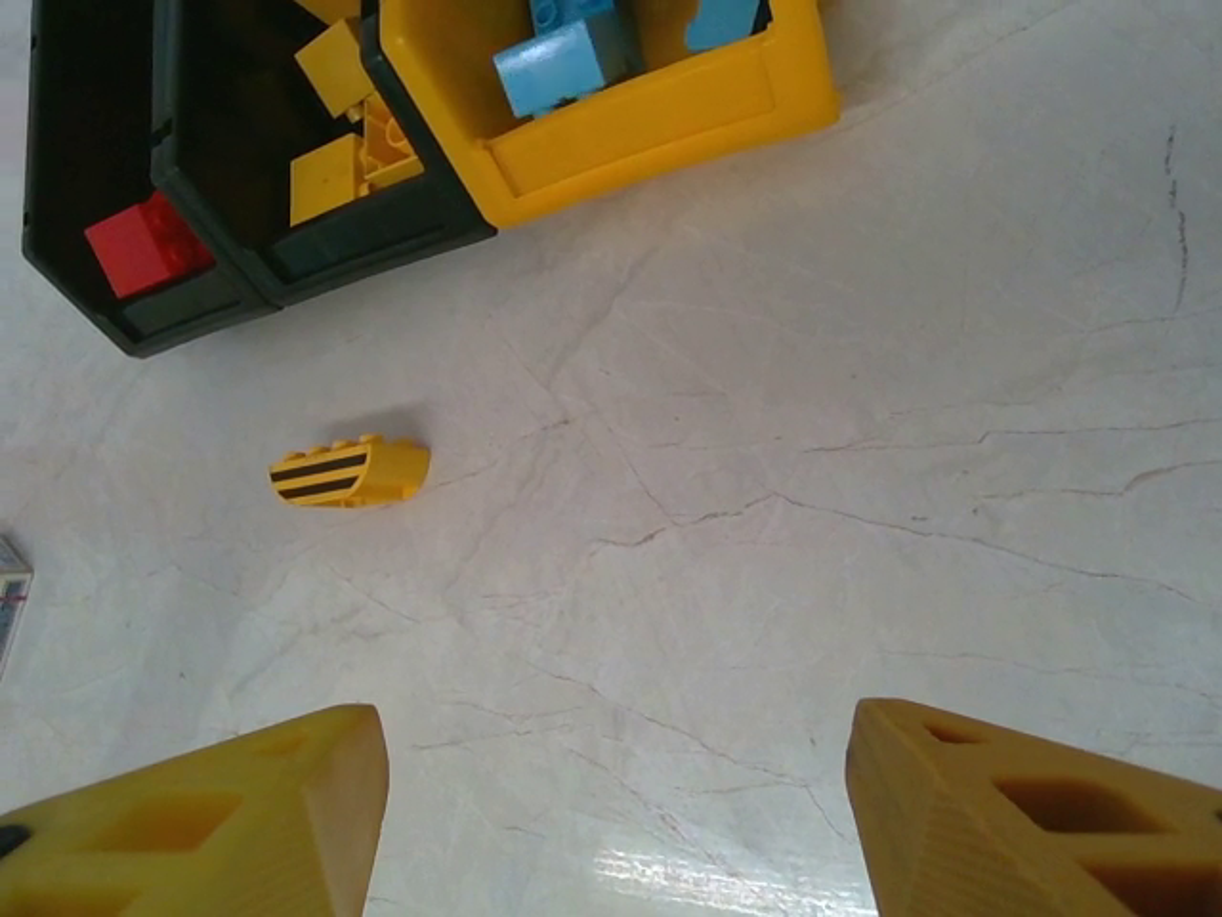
Carrying the striped yellow lego seen at (367,472) to the yellow-orange bin seen at (745,94) means a horizontal move to the right in the frame.
the on-screen vertical direction for getting the yellow-orange bin seen at (745,94) to the striped yellow lego seen at (367,472) is down
